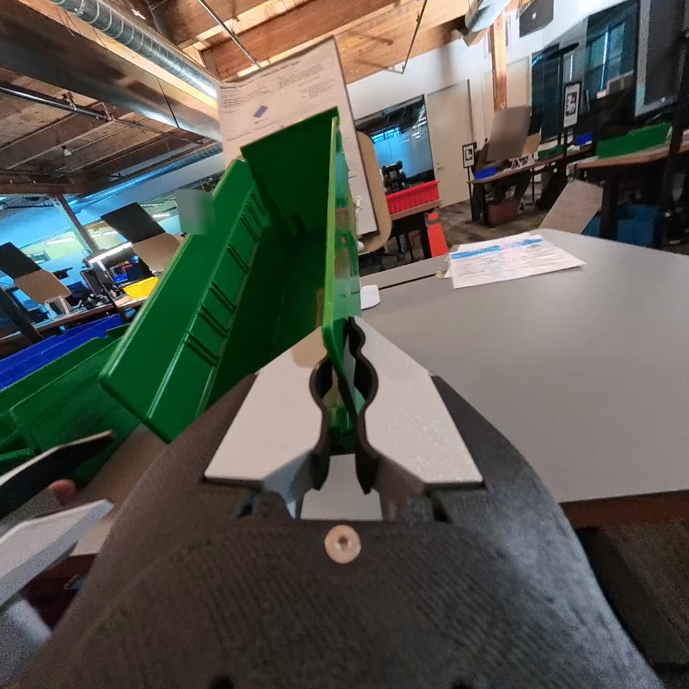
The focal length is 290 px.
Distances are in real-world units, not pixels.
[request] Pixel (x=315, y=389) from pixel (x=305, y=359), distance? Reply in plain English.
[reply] From pixel (x=315, y=389) to pixel (x=305, y=359) it is 0.5 in.
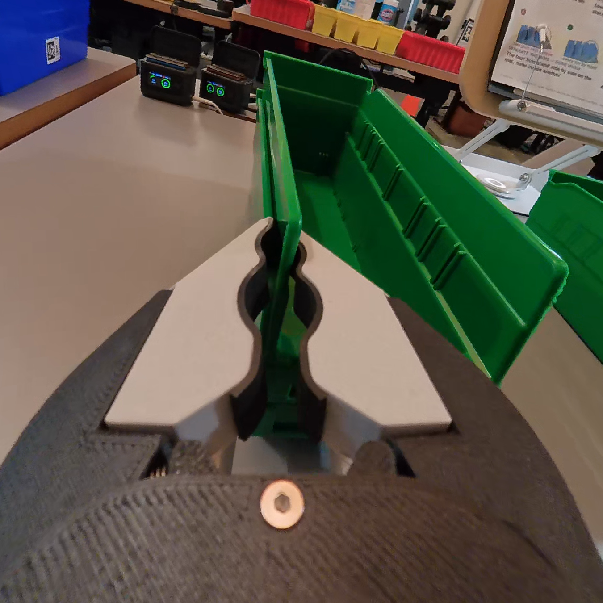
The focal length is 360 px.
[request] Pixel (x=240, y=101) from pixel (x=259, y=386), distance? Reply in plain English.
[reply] From pixel (x=240, y=101) to pixel (x=259, y=386) it is 23.0 in.
